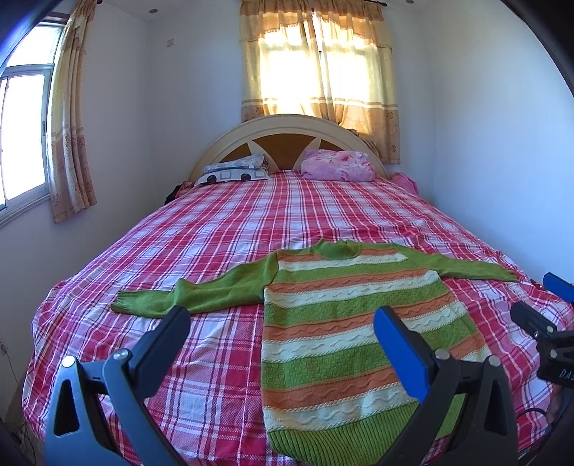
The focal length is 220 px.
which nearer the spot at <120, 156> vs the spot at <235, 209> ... spot at <235, 209>
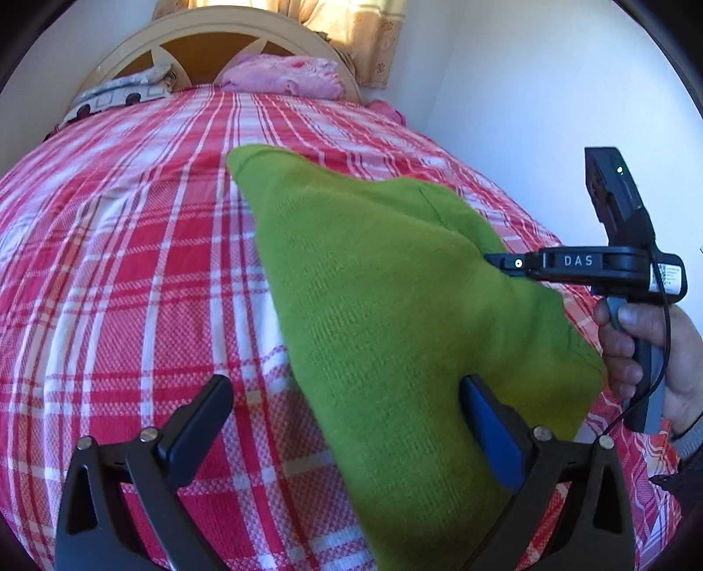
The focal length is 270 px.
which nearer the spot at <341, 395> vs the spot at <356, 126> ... spot at <341, 395>
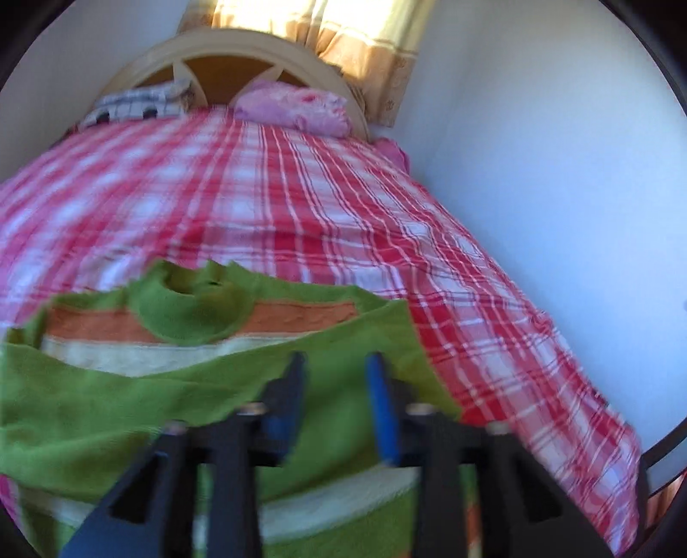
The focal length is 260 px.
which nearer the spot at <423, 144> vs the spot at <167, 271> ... spot at <167, 271>
